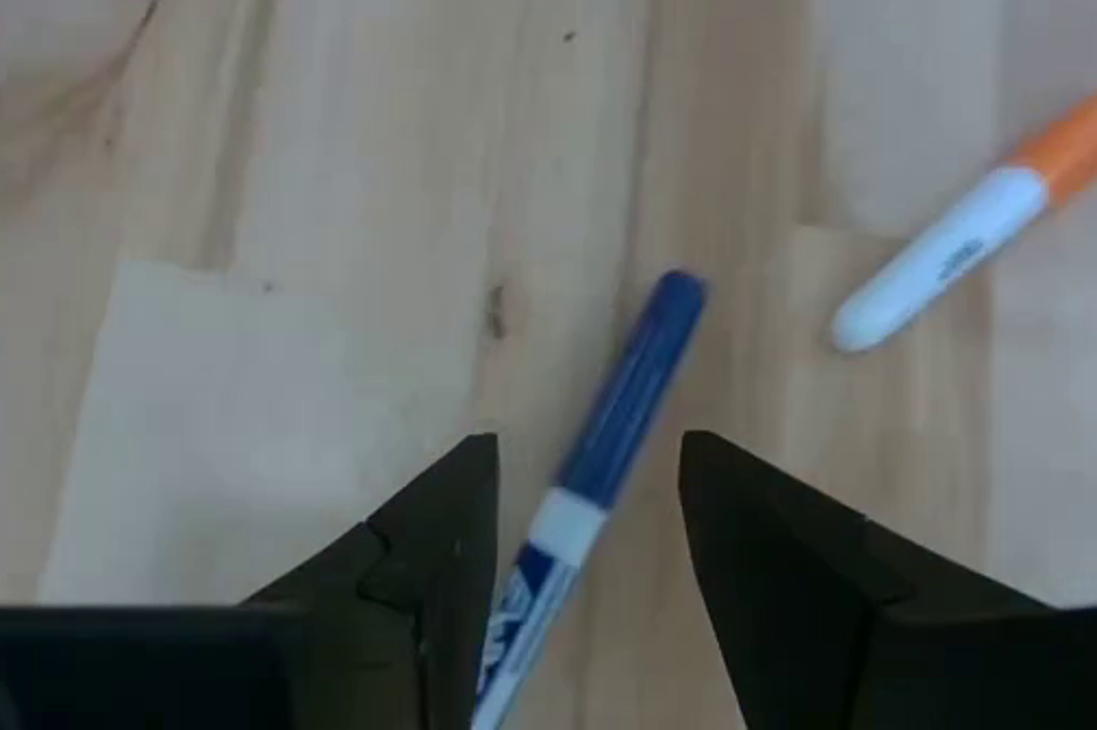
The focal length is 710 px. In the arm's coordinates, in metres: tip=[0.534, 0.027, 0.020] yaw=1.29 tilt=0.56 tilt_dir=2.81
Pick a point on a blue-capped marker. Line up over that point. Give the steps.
Blue-capped marker: pixel (620, 400)
Spot straight below the gripper: (589, 471)
Offset right in the image: about 0.006 m
Offset up in the image: about 0.012 m
Image right, in the arm's axes = (cos(yaw), sin(yaw)) = (cos(1.29), sin(1.29)) = (0.277, 0.961)
Image up, in the arm's axes = (-sin(yaw), cos(yaw)) = (-0.961, 0.277)
Move = offset right * image right + offset up * image up = 0.006 * (0.277, 0.961) + 0.012 * (-0.961, 0.277) = (-0.010, 0.009) m
Goal = tip + move = (0.534, 0.027) + (-0.010, 0.009) = (0.524, 0.036) m
Length of the move = sqrt((-0.010)^2 + 0.009^2) = 0.013 m
Lined up to begin with (within 0.02 m)? 0.013 < 0.02, so yes
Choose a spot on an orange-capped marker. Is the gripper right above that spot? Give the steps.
Orange-capped marker: pixel (982, 214)
Spot straight below the gripper: (589, 471)
Offset right in the image: about 0.078 m
Offset up in the image: about 0.048 m
Image right, in the arm's axes = (cos(yaw), sin(yaw)) = (cos(1.29), sin(1.29)) = (0.277, 0.961)
Image up, in the arm's axes = (-sin(yaw), cos(yaw)) = (-0.961, 0.277)
Move = offset right * image right + offset up * image up = 0.078 * (0.277, 0.961) + 0.048 * (-0.961, 0.277) = (-0.025, 0.088) m
Goal = tip + move = (0.534, 0.027) + (-0.025, 0.088) = (0.509, 0.115) m
Length of the move = sqrt((-0.025)^2 + 0.088^2) = 0.091 m
Lined up (within 0.02 m)? 0.091 >= 0.02, so no
